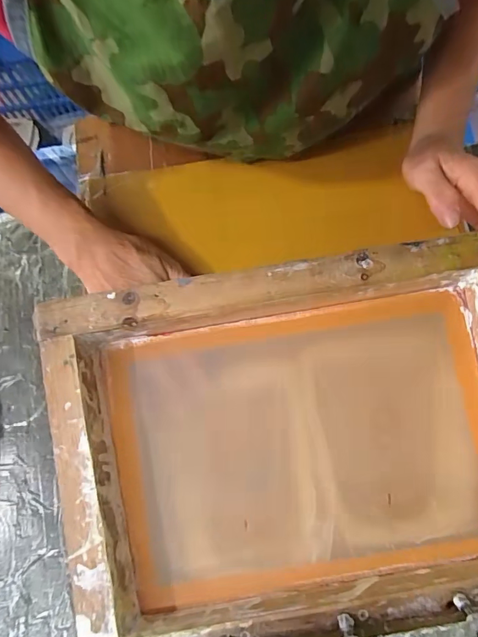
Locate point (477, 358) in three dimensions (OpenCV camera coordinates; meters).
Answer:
(0.190, 0.033, 0.283)

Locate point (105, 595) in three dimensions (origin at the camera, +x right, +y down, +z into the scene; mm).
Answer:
(-90, 191, 253)

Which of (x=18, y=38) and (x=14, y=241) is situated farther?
(x=14, y=241)

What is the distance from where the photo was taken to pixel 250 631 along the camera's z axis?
23.1 cm

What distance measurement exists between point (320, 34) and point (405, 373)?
22.4cm

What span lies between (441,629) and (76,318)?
0.321 m

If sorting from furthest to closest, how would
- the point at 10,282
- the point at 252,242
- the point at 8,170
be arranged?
the point at 10,282 > the point at 252,242 > the point at 8,170

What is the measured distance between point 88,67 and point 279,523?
1.040 feet

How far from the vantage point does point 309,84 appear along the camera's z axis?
27.7 cm

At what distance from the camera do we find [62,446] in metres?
0.286

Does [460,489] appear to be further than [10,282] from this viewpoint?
No

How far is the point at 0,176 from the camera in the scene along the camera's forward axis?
354 mm

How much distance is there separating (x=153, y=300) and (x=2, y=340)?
0.229 meters

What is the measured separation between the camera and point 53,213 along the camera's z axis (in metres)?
0.355

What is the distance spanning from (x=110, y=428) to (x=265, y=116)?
0.842 ft

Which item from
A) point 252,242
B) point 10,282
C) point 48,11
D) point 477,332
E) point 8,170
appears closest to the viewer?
point 48,11

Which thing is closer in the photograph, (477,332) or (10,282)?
(477,332)

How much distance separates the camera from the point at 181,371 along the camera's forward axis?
1.060 ft

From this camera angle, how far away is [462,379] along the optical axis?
0.281 meters

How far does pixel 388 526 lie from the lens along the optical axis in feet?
0.850

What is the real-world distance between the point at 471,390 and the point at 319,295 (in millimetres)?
142

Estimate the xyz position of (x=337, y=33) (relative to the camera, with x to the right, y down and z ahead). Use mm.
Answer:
(59, -156, 245)

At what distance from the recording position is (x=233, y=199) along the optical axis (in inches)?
16.41
